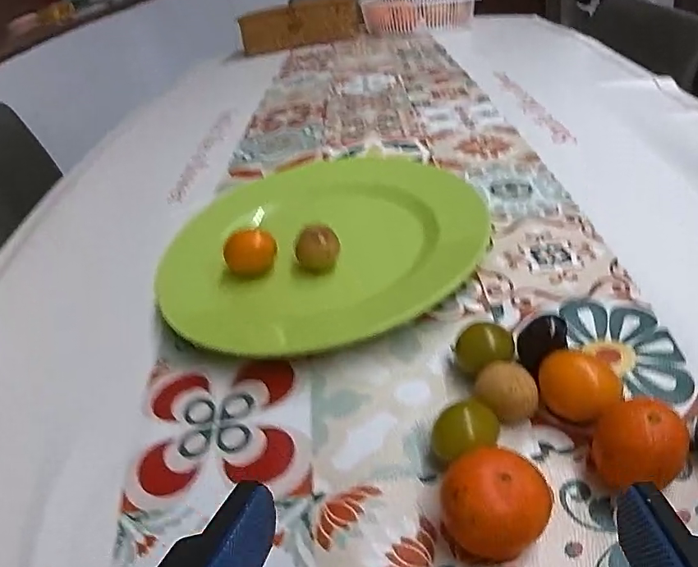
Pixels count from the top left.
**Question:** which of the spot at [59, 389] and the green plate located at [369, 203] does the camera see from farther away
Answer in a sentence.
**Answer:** Comparing how far the spot at [59, 389] and the green plate located at [369, 203] are from the camera, the farther is the green plate located at [369, 203].

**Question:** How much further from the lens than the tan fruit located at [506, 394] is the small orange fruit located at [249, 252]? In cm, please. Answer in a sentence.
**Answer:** Relative to the camera, the small orange fruit located at [249, 252] is deeper than the tan fruit located at [506, 394] by 11.7 centimeters.

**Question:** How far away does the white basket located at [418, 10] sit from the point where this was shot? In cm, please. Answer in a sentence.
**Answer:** Judging by eye, the white basket located at [418, 10] is 94.3 centimeters from the camera.

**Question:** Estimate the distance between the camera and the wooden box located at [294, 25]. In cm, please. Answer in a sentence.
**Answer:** The wooden box located at [294, 25] is at a depth of 98.1 centimeters.

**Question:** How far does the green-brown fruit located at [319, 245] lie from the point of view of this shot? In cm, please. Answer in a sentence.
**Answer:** The photo places the green-brown fruit located at [319, 245] at a depth of 29.7 centimeters.

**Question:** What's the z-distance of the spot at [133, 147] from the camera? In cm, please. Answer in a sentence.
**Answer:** The estimated depth of the spot at [133, 147] from the camera is 65.4 centimeters.

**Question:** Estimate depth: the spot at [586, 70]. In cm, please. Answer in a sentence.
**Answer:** The spot at [586, 70] appears at a camera distance of 64.0 centimeters.

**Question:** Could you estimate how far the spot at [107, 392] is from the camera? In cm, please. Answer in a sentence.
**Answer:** The spot at [107, 392] lies at roughly 27.1 centimeters from the camera.

